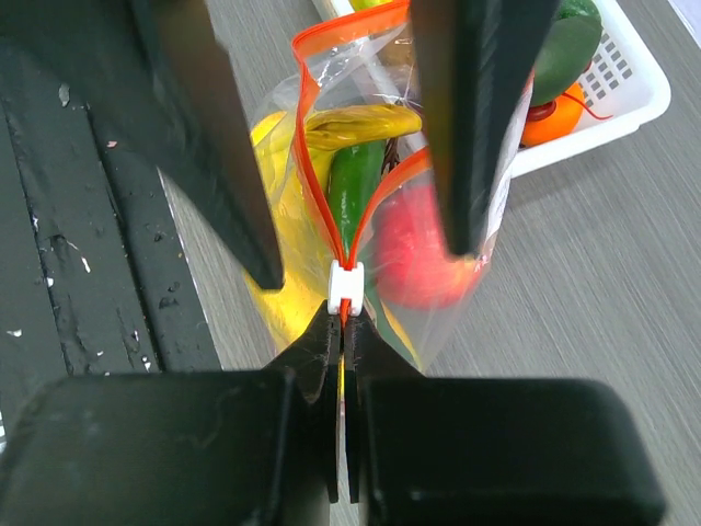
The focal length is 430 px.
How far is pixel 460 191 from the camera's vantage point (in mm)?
94

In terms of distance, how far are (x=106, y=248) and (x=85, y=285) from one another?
3.3 centimetres

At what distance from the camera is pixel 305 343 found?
0.343 feet

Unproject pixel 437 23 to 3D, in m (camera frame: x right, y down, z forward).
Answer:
(0.016, -0.044, 0.078)

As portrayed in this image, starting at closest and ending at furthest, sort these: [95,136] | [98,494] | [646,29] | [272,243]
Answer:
[98,494]
[272,243]
[95,136]
[646,29]

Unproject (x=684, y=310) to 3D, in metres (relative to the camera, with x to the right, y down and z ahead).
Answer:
(0.344, 0.050, 0.439)

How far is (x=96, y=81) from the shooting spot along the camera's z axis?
66 mm

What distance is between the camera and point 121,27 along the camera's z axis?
0.201ft

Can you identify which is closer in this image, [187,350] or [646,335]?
[187,350]

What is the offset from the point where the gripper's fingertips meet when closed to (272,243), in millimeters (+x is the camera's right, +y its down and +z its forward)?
(-17, -23, -43)

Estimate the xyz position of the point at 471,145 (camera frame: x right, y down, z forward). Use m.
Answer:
(0.024, -0.023, 0.085)

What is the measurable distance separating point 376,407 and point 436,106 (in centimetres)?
7.0

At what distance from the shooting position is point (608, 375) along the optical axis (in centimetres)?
40.0

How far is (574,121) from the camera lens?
41.2cm

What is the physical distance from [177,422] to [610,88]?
49.7 centimetres

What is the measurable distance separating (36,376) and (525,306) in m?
0.405

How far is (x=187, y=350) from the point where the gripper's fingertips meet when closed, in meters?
0.238

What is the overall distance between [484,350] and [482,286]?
0.059 metres

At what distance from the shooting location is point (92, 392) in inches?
1.36

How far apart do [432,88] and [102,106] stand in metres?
0.063

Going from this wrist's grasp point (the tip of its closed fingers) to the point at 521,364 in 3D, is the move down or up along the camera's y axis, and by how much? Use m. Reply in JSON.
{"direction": "down", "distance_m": 0.074}

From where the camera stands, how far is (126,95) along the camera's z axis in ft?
0.225

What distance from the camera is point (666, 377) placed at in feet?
1.352

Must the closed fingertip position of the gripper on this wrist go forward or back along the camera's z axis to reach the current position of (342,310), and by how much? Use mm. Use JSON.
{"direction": "back", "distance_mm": 22}

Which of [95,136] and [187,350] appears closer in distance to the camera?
[187,350]

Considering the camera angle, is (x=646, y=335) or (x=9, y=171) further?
(x=646, y=335)

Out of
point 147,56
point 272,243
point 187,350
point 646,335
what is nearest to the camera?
point 147,56
